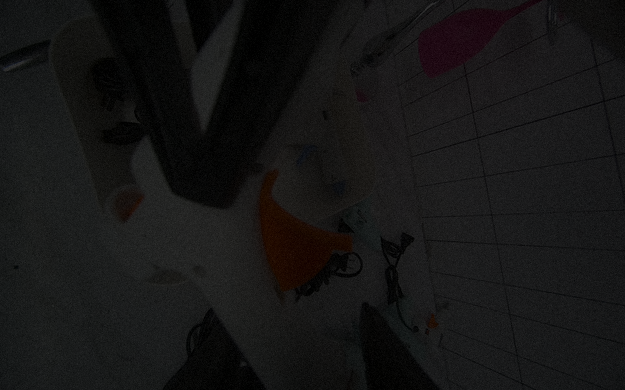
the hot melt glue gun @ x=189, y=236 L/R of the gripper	Left
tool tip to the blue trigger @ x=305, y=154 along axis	31 cm
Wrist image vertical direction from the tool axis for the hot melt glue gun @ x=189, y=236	Up
